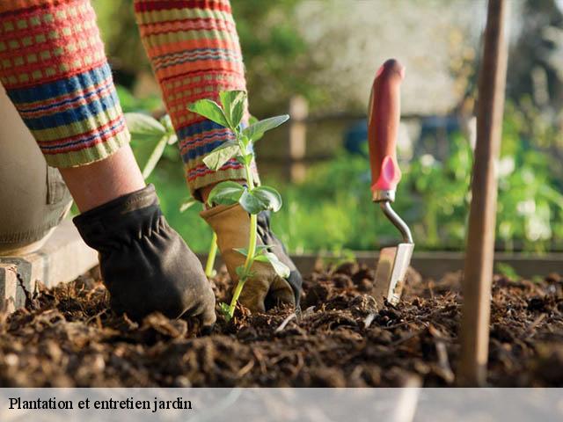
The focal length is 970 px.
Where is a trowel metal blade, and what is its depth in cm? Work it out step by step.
Pixel: (391, 272)
Opposite edges: (380, 305), (401, 243)
Size in pixels = sqrt((401 - 380)**2 + (305 - 243)**2) = 65 px
Real size ~ 7.1 cm
Distance = focal length * real size / size in pixels = 970 * 7.1 / 65 = 106.0 cm
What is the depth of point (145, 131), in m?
1.14
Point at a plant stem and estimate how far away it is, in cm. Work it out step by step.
Pixel: (250, 247)
Opposite edges: (230, 316), (248, 164)
Size in pixels = sqrt((248 - 230)**2 + (316 - 164)**2) = 153 px
Real size ~ 14.6 cm
Distance = focal length * real size / size in pixels = 970 * 14.6 / 153 = 92.6 cm
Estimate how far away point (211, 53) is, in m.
1.06
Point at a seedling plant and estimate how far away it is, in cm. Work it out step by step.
Pixel: (250, 185)
Opposite edges: (230, 90), (230, 317)
Size in pixels = 317 - 90 = 227 px
Real size ~ 21.6 cm
Distance = focal length * real size / size in pixels = 970 * 21.6 / 227 = 92.3 cm
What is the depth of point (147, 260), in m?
0.89
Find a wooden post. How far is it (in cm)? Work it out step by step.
Pixel: (297, 137)
Opposite edges: (296, 181), (298, 96)
Size in pixels = sqrt((298 - 296)**2 + (181 - 96)**2) = 85 px
Real size ~ 40.0 cm
Distance = focal length * real size / size in pixels = 970 * 40.0 / 85 = 456.5 cm
